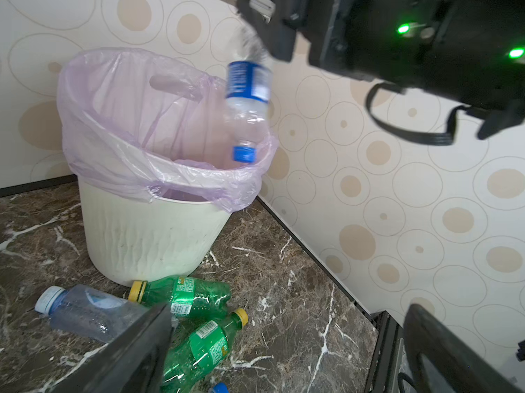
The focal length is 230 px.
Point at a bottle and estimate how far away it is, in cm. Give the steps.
Pixel: (196, 357)
Edge pixels: (189, 336), (216, 365)
Size in pixels = √((216 - 189)² + (365 - 336)²) = 40 px
Physical size ≈ 5.7 cm
Depth = focal length × physical size / size in pixels = 230 × 5.7 / 40 = 32.8 cm
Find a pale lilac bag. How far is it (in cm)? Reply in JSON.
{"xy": [147, 135], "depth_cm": 45.6}
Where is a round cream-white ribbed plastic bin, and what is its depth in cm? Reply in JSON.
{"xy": [147, 241], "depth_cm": 32.8}
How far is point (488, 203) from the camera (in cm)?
49.0
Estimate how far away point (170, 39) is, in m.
0.495
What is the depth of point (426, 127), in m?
0.516
